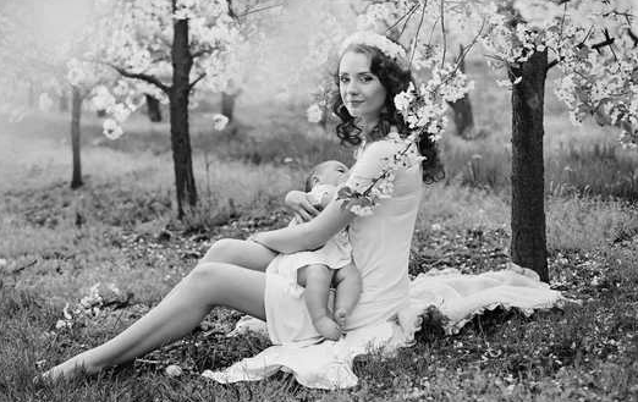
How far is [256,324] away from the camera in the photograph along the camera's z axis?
4154 mm

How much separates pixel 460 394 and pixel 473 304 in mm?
863

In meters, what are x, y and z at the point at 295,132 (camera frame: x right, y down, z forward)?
(-0.43, -1.24, 13.52)

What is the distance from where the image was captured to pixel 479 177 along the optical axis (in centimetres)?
755

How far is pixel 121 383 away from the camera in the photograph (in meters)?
3.52

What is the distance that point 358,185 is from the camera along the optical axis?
3.26m

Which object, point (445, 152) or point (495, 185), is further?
point (445, 152)

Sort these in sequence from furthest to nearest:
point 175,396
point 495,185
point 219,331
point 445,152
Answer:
1. point 445,152
2. point 495,185
3. point 219,331
4. point 175,396

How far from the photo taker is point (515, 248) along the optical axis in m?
4.48

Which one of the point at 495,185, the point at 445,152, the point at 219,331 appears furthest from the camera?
the point at 445,152

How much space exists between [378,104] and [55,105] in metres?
27.9

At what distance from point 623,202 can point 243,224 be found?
3.57 meters

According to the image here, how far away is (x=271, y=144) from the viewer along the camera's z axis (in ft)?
39.6

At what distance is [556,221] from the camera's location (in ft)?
18.7

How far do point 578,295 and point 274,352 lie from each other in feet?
5.90

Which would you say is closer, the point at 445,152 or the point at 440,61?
the point at 440,61

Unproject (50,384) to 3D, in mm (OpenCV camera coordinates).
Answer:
(-1244, 850, 3450)

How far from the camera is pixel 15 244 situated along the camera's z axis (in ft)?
26.1

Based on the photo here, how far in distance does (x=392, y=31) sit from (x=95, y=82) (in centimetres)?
774

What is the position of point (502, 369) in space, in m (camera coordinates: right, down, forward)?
(0.80, 0.73, 3.25)

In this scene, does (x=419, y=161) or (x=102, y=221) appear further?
(x=102, y=221)

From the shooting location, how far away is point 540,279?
4459 millimetres

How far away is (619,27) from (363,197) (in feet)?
6.99
